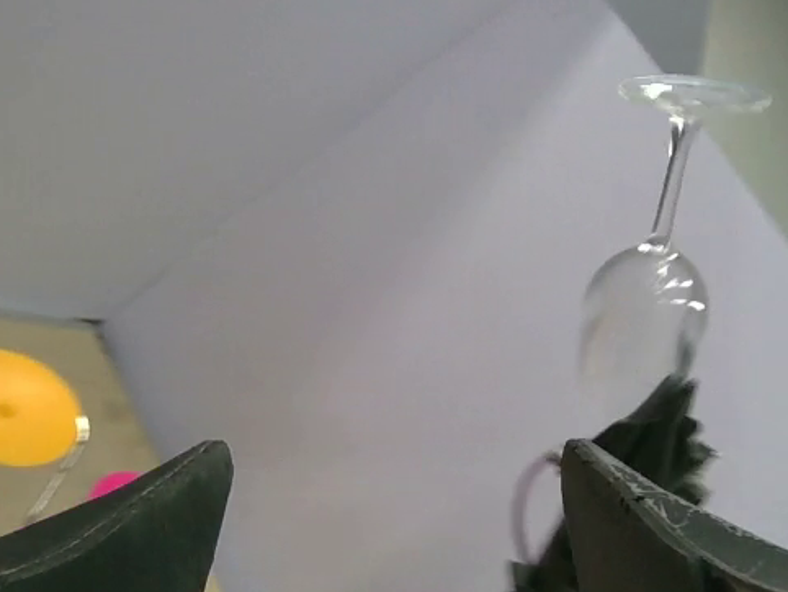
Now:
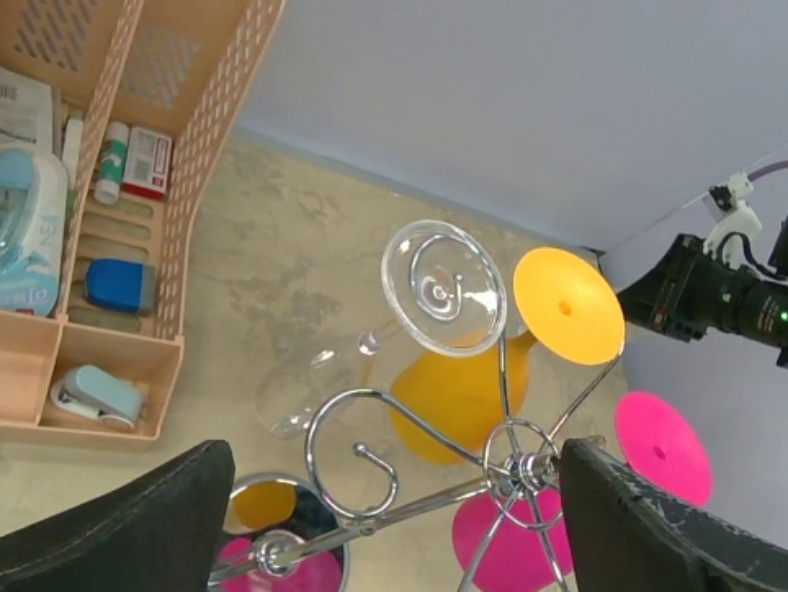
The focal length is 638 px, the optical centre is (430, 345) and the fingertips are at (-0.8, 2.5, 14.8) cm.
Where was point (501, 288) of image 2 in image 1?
out of view
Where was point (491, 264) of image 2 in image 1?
out of view
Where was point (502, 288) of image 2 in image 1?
out of view
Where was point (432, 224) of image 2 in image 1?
out of view
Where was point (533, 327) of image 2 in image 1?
out of view
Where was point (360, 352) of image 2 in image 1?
out of view
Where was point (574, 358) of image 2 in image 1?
[24, 462]
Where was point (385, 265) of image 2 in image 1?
out of view
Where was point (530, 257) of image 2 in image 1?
out of view
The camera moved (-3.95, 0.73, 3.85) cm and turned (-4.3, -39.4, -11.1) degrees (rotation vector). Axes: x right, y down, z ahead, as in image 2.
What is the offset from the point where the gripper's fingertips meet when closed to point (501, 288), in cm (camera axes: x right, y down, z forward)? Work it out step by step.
In image 1: out of view, so can't triangulate
Depth ≈ 32.2 cm
Right of the camera = (x − centre x) × depth ÷ focal length = (501 − 430) × 32.2 ÷ 638 = 3.6 cm
Down from the camera = (y − centre y) × depth ÷ focal length = (288 − 345) × 32.2 ÷ 638 = -2.9 cm
Offset = (right, down, depth) − fingertips = (3.6, -2.9, 32.2) − (-0.8, 2.5, 14.8) = (4.4, -5.4, 17.4) cm
Is that point where the fingertips would close? no
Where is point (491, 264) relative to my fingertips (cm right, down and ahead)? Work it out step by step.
In image 1: out of view, so can't triangulate
Depth ≈ 32.4 cm
Right of the camera = (x − centre x) × depth ÷ focal length = (491 − 430) × 32.4 ÷ 638 = 3.1 cm
Down from the camera = (y − centre y) × depth ÷ focal length = (264 − 345) × 32.4 ÷ 638 = -4.1 cm
Offset = (right, down, depth) − fingertips = (3.1, -4.1, 32.4) − (-0.8, 2.5, 14.8) = (3.9, -6.6, 17.6) cm
Is that point where the fingertips would close? no
